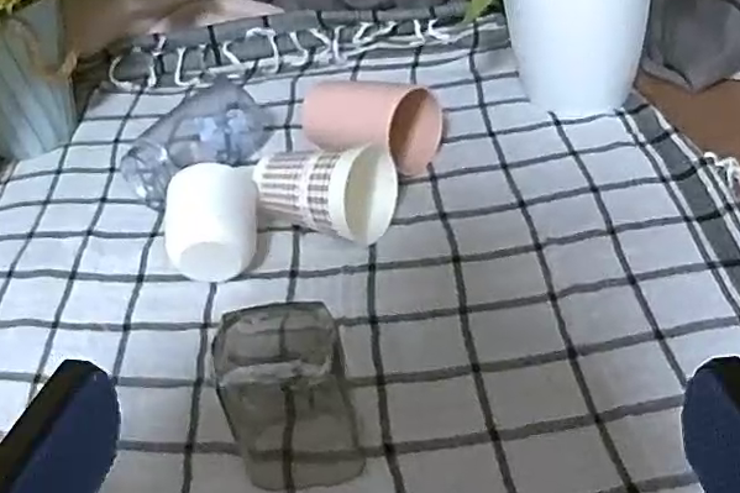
Which would a vertical shutter slit moving right-to-left across the frame expose last, the pink cup seen at (376,125) or the white cup seen at (209,218)? Return JSON.
=> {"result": "the white cup"}
If you trim the photo inward from its left edge, which gets cut off first, the patterned paper cup seen at (330,189) or the sunflower vase seen at (19,50)? Return JSON.
=> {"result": "the sunflower vase"}
In a list sorted by decreasing x-coordinate, would an object exactly at the image centre come before or after the sunflower vase seen at (19,50)? Return JSON.
=> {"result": "before"}
From the camera's view, to catch the white cup seen at (209,218) before it topples sideways into the patterned paper cup seen at (330,189), put the support on its right or left side? Return JSON.
=> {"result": "right"}
